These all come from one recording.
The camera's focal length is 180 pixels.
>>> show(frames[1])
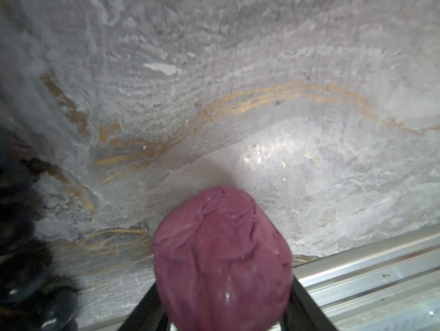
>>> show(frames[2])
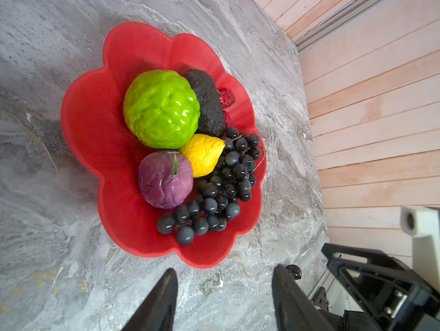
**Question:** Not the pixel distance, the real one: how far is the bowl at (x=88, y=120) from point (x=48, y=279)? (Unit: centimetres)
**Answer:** around 12.4 cm

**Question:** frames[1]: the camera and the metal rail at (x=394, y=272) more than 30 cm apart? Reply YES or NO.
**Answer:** NO

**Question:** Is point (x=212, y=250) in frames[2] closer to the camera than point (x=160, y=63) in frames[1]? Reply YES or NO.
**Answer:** NO

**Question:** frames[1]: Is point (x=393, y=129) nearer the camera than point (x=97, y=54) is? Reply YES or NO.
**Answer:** NO

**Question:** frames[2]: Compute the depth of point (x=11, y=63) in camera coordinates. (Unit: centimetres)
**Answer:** around 15.8 cm

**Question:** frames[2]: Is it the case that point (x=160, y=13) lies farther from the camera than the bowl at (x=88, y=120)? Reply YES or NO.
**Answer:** YES

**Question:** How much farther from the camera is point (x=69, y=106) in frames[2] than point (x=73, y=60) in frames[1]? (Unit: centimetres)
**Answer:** 6.9 cm

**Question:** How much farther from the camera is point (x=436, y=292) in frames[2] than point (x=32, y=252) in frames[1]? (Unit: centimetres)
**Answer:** 9.0 cm

